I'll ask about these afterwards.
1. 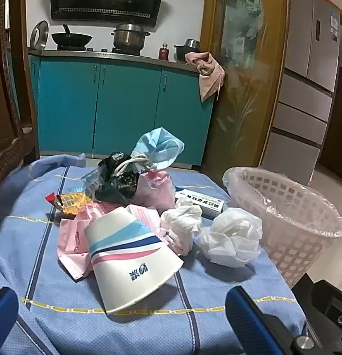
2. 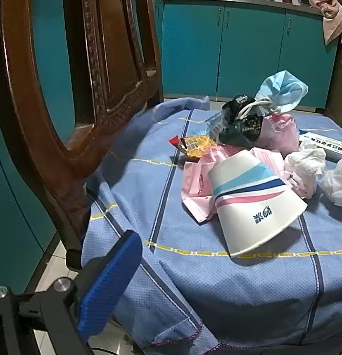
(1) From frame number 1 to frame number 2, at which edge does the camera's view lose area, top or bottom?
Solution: top
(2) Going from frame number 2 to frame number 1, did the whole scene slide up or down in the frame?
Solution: down
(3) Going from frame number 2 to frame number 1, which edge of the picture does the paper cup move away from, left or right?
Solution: right
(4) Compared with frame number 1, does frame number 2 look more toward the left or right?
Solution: left
